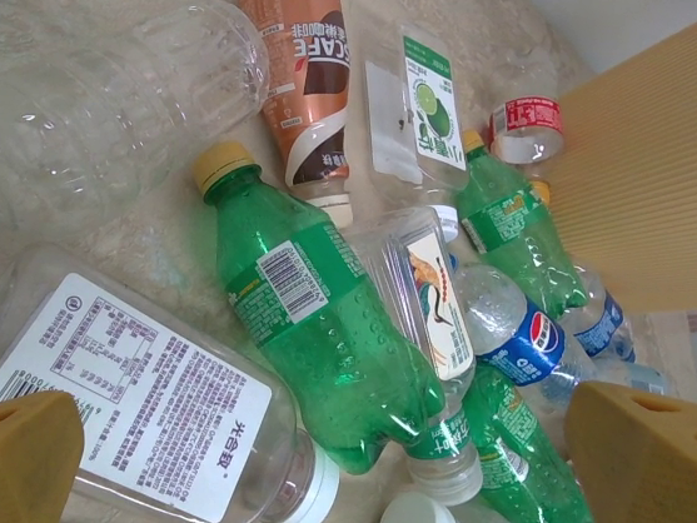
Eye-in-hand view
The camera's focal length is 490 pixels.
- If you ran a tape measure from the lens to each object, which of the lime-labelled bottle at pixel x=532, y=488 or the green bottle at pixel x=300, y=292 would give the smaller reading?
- the green bottle
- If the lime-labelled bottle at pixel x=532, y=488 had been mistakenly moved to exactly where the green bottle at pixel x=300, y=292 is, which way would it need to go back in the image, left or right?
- right
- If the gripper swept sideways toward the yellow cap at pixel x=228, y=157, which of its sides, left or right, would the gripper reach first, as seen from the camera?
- right
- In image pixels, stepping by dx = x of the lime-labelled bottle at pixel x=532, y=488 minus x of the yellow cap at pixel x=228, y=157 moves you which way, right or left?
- right
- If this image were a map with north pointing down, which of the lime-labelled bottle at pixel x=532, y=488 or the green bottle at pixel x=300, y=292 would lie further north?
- the lime-labelled bottle
